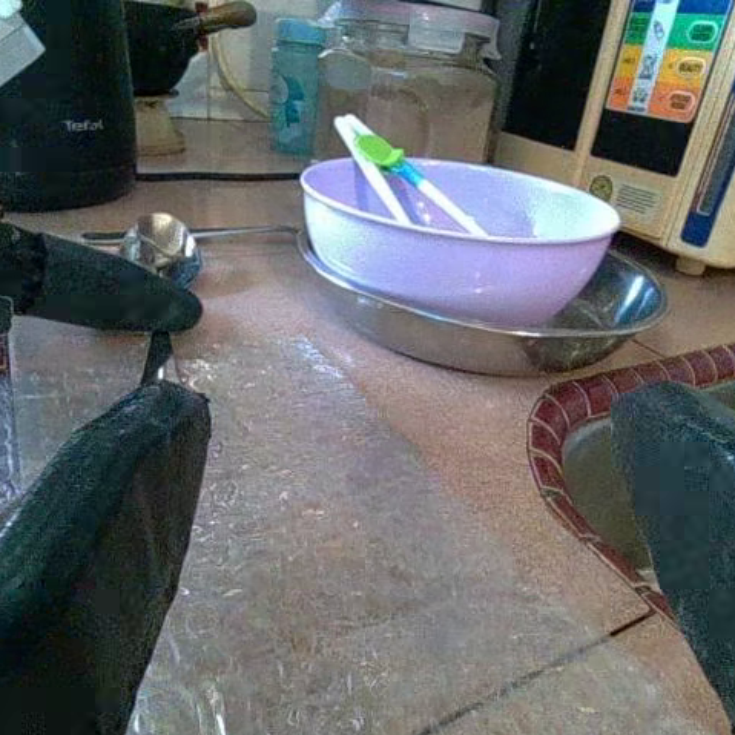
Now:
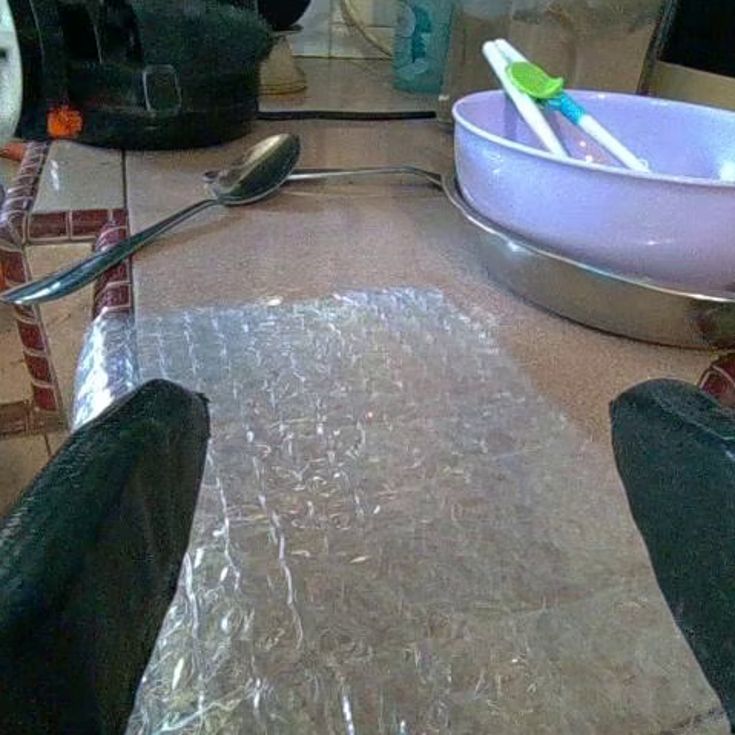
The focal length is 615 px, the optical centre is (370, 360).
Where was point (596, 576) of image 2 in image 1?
[435, 584]
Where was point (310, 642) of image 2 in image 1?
[187, 664]
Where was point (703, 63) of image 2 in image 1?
[536, 134]
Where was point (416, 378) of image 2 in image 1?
[285, 424]
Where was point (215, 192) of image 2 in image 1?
hidden
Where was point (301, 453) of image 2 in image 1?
hidden
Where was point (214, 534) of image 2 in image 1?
hidden
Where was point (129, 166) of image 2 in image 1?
hidden
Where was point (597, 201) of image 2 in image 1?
[434, 263]
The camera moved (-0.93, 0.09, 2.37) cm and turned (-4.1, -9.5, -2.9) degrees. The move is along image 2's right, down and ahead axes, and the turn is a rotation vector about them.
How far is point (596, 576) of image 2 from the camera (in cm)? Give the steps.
In image 1: (435, 584)
Lens distortion: small
Corrected for the turn = (435, 584) rotated by (4.1, 9.5, 2.9) degrees = (528, 547)
Parallax in x = 528 − 596 = -68 px
Pixels from centre = 528 − 370 = 158 px
Depth = (focal length × move right − pixels from centre × move ahead) ÷ parallax = (615 × (-0.93) − 158 × 2.37) ÷ (-68) = (-571.95 − 374.46) ÷ (-68) = -946.41 ÷ (-68) = 13.9 cm
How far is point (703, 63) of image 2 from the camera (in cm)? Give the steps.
In image 1: (536, 134)
Lens distortion: small
Corrected for the turn = (536, 134) rotated by (4.1, 9.5, 2.9) degrees = (673, 78)
Parallax in x = 673 − 703 = -30 px
Pixels from centre = 673 − 370 = 303 px
Depth = (focal length × move right − pixels from centre × move ahead) ÷ parallax = (615 × (-0.93) − 303 × 2.37) ÷ (-30) = (-571.95 − 718.11) ÷ (-30) = -1290.06 ÷ (-30) = 43.0 cm
